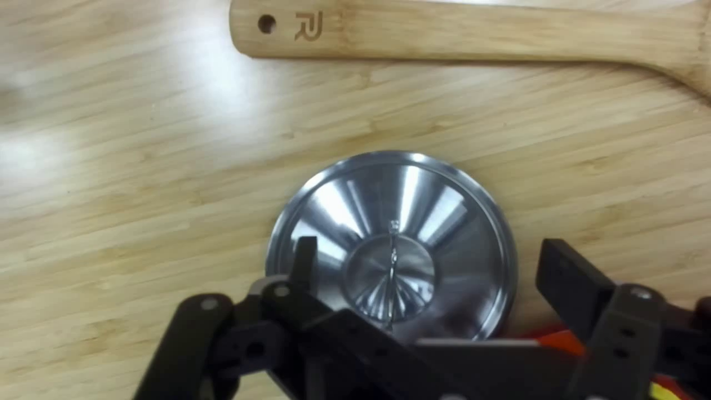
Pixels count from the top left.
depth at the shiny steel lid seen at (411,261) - 0.20m
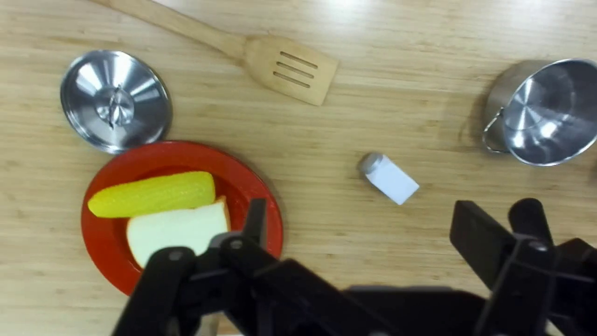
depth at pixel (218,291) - 0.11m
